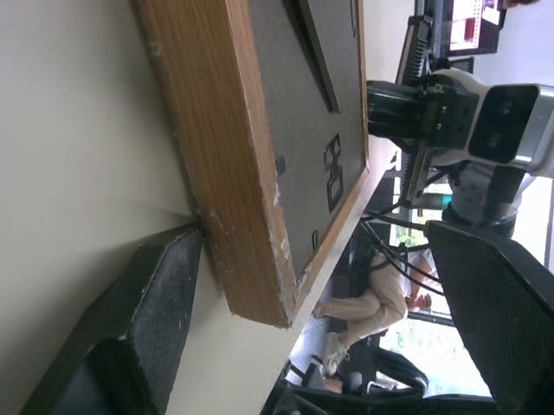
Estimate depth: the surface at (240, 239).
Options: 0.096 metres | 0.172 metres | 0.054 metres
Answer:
0.096 metres
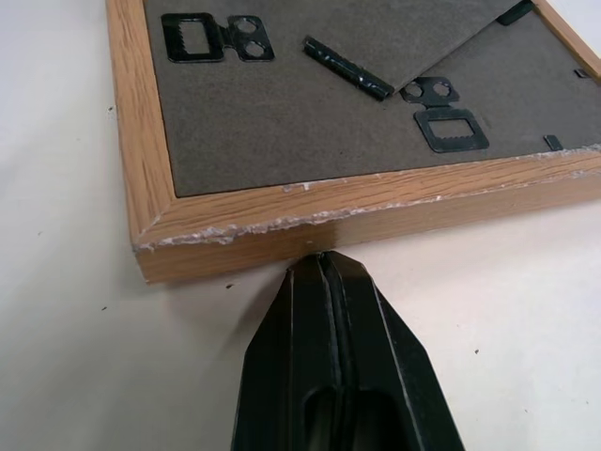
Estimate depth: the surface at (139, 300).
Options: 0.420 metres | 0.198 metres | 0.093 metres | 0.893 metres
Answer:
0.093 metres
